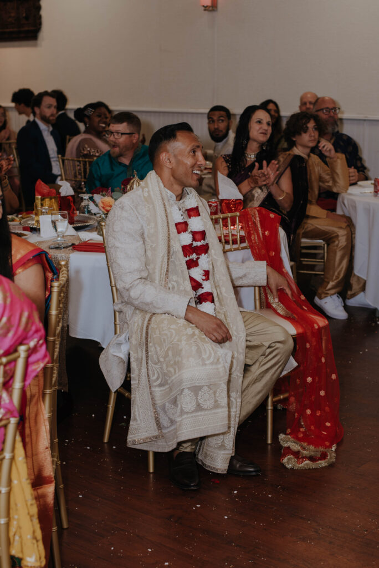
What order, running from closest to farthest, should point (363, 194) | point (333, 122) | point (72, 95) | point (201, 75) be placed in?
1. point (363, 194)
2. point (333, 122)
3. point (201, 75)
4. point (72, 95)

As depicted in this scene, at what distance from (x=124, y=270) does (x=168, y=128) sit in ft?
2.00

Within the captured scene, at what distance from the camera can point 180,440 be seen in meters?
2.30

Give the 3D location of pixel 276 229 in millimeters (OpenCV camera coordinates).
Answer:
(412, -258, 3082)

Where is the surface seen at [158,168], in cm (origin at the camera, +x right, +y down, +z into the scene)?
(-12, -47, 265)

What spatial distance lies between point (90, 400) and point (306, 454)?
115cm

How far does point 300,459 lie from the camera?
8.54 ft

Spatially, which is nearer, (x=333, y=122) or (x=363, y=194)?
(x=363, y=194)

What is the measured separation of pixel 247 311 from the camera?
2.82 m

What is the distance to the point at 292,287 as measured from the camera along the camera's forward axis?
9.62 feet

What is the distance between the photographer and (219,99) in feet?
25.1

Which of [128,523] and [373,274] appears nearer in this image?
[128,523]

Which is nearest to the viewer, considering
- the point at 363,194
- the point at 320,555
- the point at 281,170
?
the point at 320,555

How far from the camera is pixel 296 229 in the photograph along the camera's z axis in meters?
4.49

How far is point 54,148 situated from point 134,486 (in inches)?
196

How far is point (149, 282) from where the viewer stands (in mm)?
2490

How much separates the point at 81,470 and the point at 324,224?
2.83 meters

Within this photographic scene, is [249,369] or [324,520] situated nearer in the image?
[324,520]

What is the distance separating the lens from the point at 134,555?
6.77 feet

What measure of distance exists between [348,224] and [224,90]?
11.1 ft

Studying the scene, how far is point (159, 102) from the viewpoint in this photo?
818 cm

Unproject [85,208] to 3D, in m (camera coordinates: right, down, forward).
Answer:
(-0.58, -0.42, 3.62)

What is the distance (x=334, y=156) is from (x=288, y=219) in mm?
968
